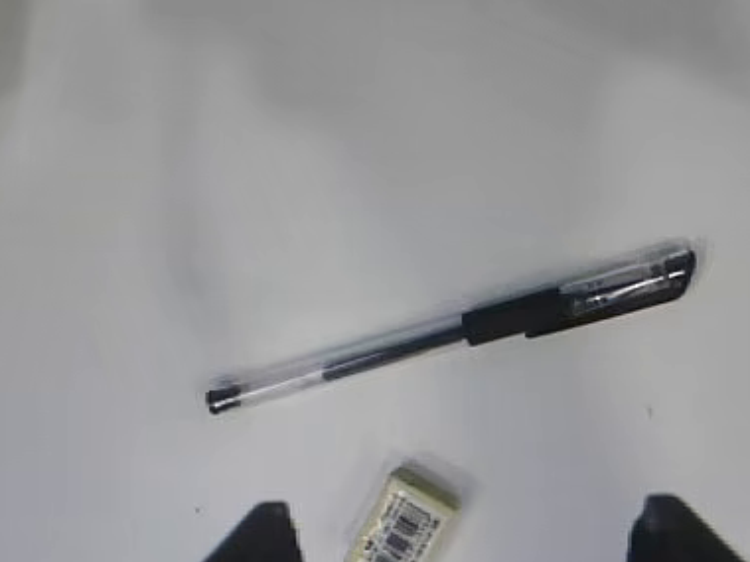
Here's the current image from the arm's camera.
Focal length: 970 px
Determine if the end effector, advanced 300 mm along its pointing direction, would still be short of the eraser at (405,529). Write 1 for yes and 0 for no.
0
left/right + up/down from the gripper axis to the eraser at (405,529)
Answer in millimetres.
Left: 13 mm and down: 99 mm.
